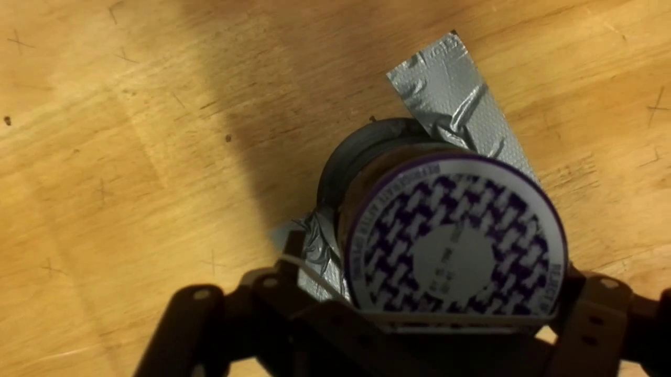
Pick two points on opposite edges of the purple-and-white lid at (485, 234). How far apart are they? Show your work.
True size ≈ 6.7 cm
Edges: (350, 231), (564, 236)
Size in the image = √((564 - 350)² + (236 - 231)²) = 214 px
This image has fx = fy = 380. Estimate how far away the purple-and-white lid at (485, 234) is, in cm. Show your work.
Depth = focal length × true size / size in the image = 380 × 6.7 / 214 = 11.9 cm
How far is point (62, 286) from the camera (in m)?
0.26
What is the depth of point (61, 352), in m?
0.27
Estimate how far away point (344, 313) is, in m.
0.09
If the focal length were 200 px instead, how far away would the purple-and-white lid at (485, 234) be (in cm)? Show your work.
Depth = focal length × true size / size in the image = 200 × 6.7 / 214 = 6.3 cm
